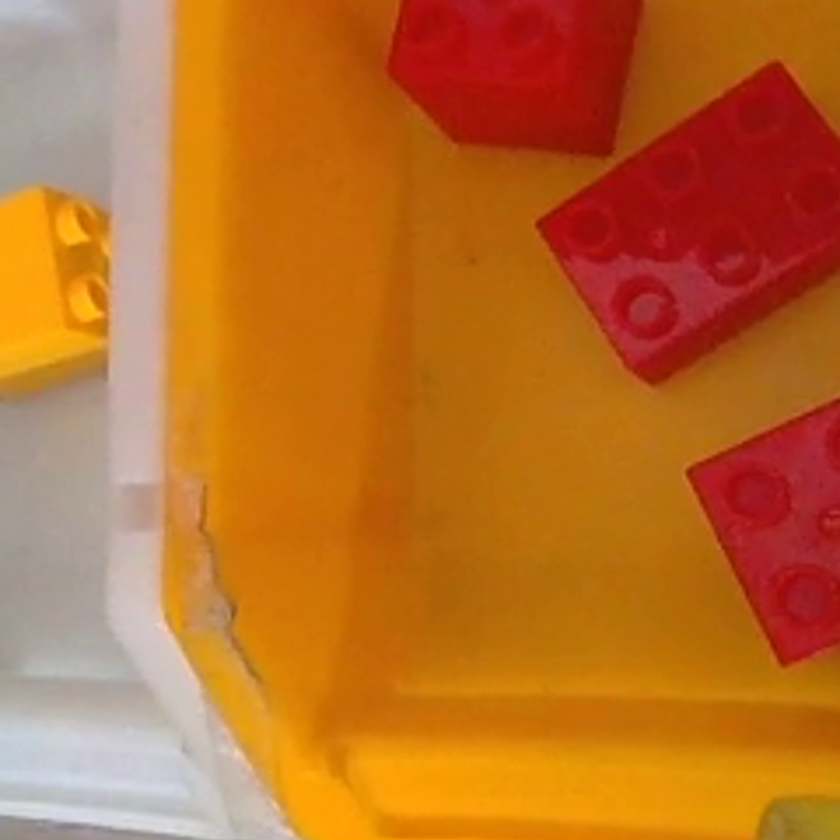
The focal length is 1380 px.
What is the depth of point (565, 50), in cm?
22.6
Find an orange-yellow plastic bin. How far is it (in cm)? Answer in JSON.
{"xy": [456, 607], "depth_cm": 25.7}
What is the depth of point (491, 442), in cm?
25.9
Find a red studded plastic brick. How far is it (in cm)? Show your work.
Position in the image: (743, 204)
Endpoints: (661, 137), (774, 310)
Span in the image = √((774 − 661)² + (310 − 137)²) = 207 px
Real span ≈ 3.5 cm
Distance from the camera = focal length × real span / span in the image = 1380 × 3.5 / 207 = 23.3 cm
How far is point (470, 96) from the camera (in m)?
0.238
